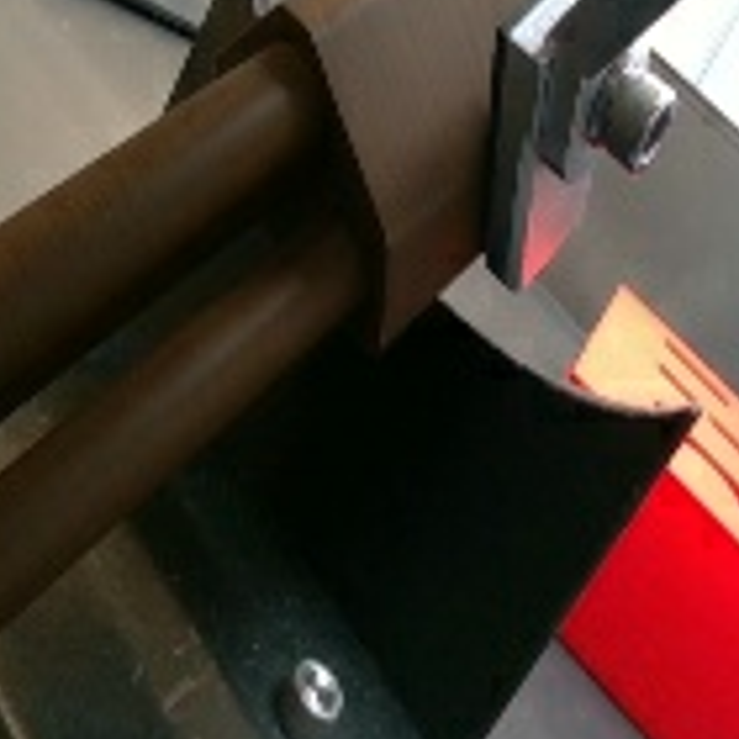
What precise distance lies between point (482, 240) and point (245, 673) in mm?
66

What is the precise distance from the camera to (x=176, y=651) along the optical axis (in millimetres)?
133

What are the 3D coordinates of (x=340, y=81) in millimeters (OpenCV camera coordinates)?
(-4, -28, 106)

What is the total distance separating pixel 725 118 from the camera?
53.7cm

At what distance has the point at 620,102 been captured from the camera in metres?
0.110

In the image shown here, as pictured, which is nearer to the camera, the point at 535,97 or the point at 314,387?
the point at 535,97

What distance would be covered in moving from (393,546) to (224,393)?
5.8cm

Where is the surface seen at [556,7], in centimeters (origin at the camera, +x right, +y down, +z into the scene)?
(2.5, -3.5, 10.5)

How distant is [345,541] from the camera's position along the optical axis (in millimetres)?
164

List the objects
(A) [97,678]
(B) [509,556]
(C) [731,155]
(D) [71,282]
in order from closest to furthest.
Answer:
(D) [71,282]
(A) [97,678]
(B) [509,556]
(C) [731,155]

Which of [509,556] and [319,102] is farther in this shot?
[509,556]

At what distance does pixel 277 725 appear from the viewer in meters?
0.137

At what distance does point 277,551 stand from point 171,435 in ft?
0.203

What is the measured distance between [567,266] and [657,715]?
36.3cm

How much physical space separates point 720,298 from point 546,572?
43.5 centimetres

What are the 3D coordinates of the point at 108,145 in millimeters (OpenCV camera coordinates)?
(-83, -54, 262)

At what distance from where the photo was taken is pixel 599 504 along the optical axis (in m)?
0.141

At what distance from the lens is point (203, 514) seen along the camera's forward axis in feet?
0.522

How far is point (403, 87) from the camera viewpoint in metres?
0.110

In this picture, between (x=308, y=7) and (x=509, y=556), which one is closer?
(x=308, y=7)

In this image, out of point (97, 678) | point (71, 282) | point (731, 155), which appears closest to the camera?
point (71, 282)

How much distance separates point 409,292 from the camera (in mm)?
121

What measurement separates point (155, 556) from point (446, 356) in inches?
2.26
